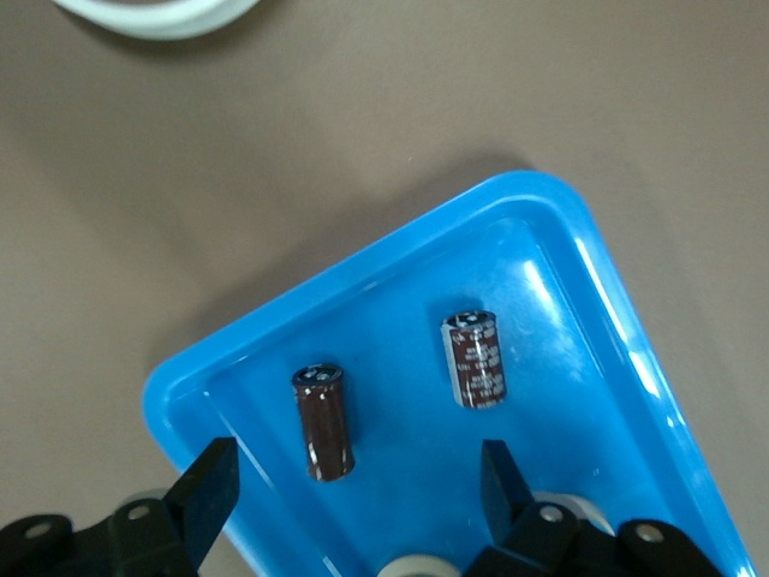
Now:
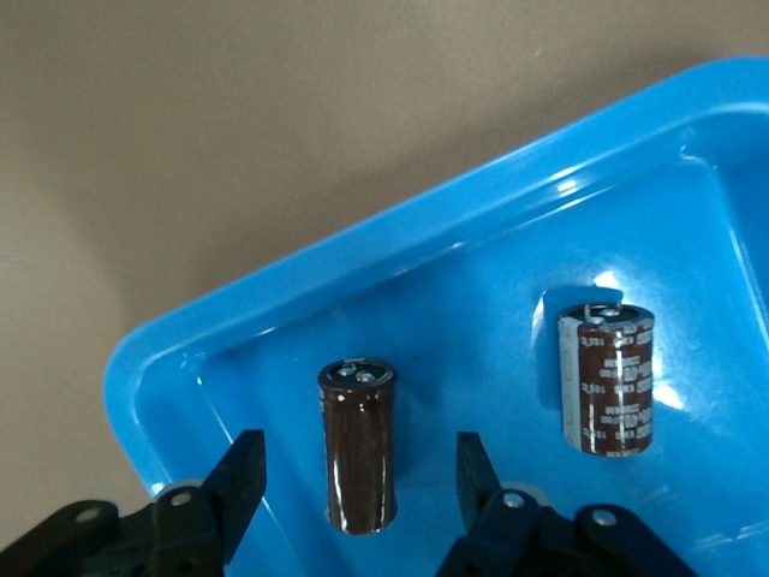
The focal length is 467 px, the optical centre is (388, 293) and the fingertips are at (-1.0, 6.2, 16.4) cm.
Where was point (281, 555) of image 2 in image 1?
[277, 506]
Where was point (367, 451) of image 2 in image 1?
[330, 425]
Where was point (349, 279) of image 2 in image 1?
[303, 317]
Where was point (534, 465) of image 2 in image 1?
[441, 420]
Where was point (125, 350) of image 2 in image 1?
[154, 379]
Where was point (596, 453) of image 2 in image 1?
[473, 406]
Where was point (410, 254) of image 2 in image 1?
[341, 295]
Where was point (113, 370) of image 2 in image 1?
[147, 393]
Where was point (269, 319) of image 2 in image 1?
[253, 347]
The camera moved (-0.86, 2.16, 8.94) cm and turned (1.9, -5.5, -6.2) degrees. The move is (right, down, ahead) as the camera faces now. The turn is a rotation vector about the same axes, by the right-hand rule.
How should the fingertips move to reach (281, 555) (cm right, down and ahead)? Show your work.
In image 1: (277, 506)
Lens distortion: small
Without the rotation = (277, 506) rotated by (-1.9, 5.5, 6.2) degrees = (299, 510)
Parallax in y = 510 - 555 = -45 px
Pixels from centre = 510 - 293 = 217 px
Depth = (focal length * move down - pixels from centre * move ahead) / parallax = (467 * 2.16 - 217 * 8.94) / (-45) = (1008.72 - 1939.98) / (-45) = -931.26 / (-45) = 20.7 cm
Right of the camera = (x - centre x) * depth / focal length = (281 - 388) * 20.7 / 467 = -4.7 cm
Down from the camera = (y - centre y) * depth / focal length = (555 - 293) * 20.7 / 467 = 11.6 cm
Offset = (right, down, depth) - fingertips = (-4.7, 11.6, 20.7) - (-1.0, 6.2, 16.4) = (-3.7, 5.4, 4.3) cm
If I closed now, would that point be between the fingertips? no
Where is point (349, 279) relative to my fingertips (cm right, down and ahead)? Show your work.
In image 1: (303, 317)
Lens distortion: small
Without the rotation = (303, 317) rotated by (-1.9, 5.5, 6.2) degrees = (346, 325)
Parallax in y = 325 - 279 = 46 px
Pixels from centre = 325 - 293 = 32 px
Depth = (focal length * move down - pixels from centre * move ahead) / parallax = (467 * 2.16 - 32 * 8.94) / 46 = (1008.72 - 286.08) / 46 = 722.64 / 46 = 15.7 cm
Right of the camera = (x - centre x) * depth / focal length = (349 - 388) * 15.7 / 467 = -1.3 cm
Down from the camera = (y - centre y) * depth / focal length = (279 - 293) * 15.7 / 467 = -0.5 cm
Offset = (right, down, depth) - fingertips = (-1.3, -0.5, 15.7) - (-1.0, 6.2, 16.4) = (-0.3, -6.7, -0.7) cm
If I closed now, would that point be between the fingertips? no
